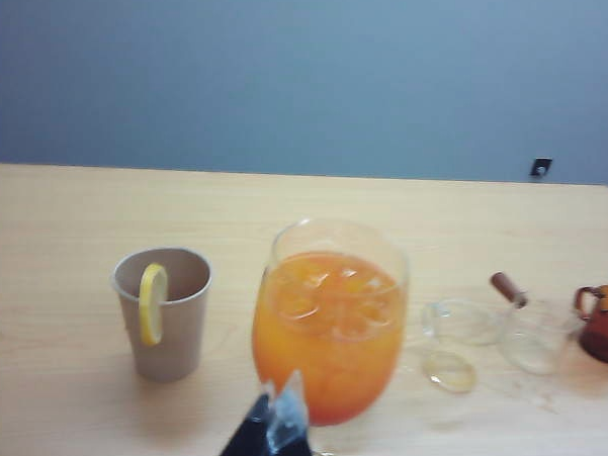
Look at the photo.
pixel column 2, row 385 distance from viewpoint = 14.5 inches
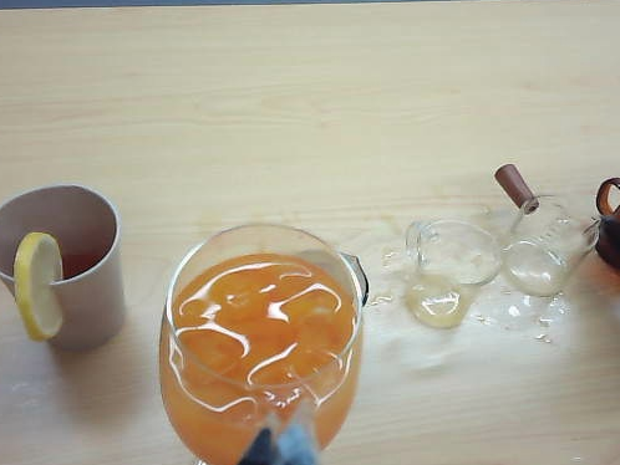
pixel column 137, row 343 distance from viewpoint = 15.4 inches
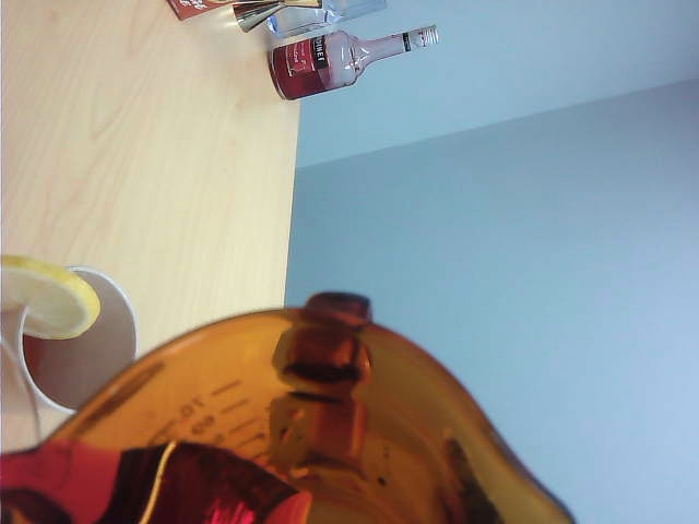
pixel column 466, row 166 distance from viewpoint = 84.2 inches
